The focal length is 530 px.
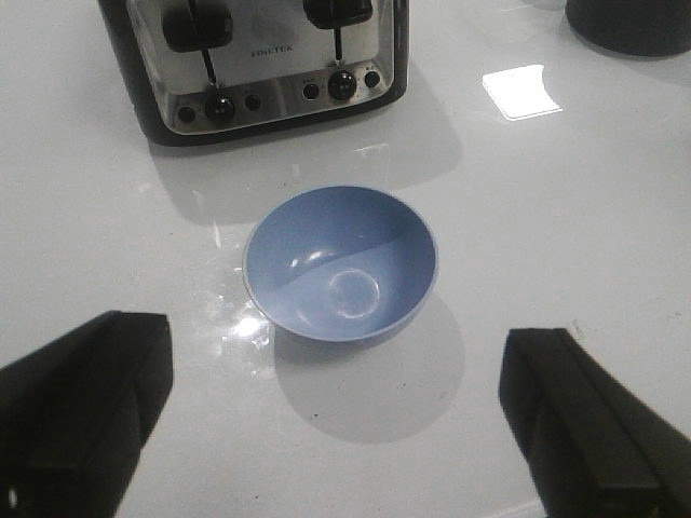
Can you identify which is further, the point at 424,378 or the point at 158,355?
the point at 424,378

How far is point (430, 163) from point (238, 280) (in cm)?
21.0

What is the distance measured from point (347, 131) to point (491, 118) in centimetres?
14.7

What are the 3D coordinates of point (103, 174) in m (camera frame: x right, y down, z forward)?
(-0.233, -0.058, 0.511)

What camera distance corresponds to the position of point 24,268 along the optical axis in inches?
17.42

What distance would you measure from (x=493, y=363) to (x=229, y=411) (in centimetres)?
18.5

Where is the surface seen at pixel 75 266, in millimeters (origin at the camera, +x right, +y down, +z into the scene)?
(-224, 26, 441)

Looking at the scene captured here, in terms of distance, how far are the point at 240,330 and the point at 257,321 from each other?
0.015 metres

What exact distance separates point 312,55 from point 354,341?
27.6 cm

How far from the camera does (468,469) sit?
1.081ft

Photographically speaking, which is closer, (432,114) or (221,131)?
(221,131)

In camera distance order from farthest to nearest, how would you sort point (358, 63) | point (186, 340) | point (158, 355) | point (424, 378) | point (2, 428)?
point (358, 63)
point (186, 340)
point (424, 378)
point (158, 355)
point (2, 428)

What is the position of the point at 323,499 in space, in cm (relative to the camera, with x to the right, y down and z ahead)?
(-1.4, 16.0, 32.2)

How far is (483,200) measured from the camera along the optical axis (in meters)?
0.468

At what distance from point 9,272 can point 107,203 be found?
0.316ft

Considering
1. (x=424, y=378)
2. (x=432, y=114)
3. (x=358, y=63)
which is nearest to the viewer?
(x=424, y=378)

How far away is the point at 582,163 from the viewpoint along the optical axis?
49.1cm

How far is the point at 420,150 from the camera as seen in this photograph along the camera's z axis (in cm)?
51.3

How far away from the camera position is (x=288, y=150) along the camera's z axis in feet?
1.715

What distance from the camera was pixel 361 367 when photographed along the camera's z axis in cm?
37.5

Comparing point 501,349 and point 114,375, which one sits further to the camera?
point 501,349

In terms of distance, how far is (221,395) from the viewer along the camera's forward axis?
36.6 cm

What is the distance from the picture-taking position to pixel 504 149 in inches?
20.01
